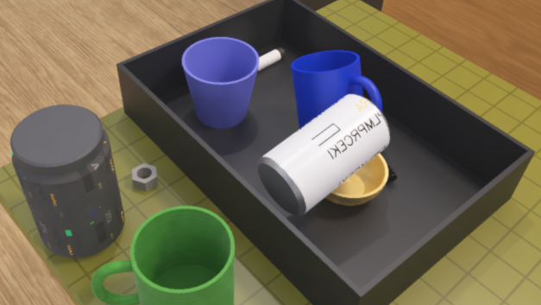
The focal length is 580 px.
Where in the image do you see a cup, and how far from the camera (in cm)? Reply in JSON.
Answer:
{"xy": [221, 68], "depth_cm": 71.7}

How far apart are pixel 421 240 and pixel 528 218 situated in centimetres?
18.8

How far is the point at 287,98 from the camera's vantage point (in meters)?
0.743

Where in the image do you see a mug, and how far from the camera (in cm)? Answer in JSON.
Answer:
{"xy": [179, 263], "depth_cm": 56.2}

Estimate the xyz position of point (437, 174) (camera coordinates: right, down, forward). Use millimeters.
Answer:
(189, 24, 666)

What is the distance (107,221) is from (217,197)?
115mm

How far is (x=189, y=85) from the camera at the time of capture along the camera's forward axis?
66.6cm

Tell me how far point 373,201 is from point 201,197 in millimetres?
185

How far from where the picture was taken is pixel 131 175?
0.646 meters

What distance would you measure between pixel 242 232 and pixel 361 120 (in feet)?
0.551

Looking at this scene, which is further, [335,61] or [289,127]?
[289,127]

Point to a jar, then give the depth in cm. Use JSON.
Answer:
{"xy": [68, 179], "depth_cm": 48.7}

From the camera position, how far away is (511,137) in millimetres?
608

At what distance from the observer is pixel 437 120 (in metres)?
0.672

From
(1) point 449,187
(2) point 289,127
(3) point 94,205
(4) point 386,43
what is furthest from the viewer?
(4) point 386,43

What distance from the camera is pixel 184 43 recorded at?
2.320ft

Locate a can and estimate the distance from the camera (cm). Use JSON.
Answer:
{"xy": [323, 154], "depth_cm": 53.3}

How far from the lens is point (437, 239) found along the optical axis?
1.744 feet

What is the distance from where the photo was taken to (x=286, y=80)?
768mm

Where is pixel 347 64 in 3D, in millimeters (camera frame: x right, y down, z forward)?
(86, -99, 653)

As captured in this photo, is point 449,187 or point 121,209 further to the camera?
point 449,187
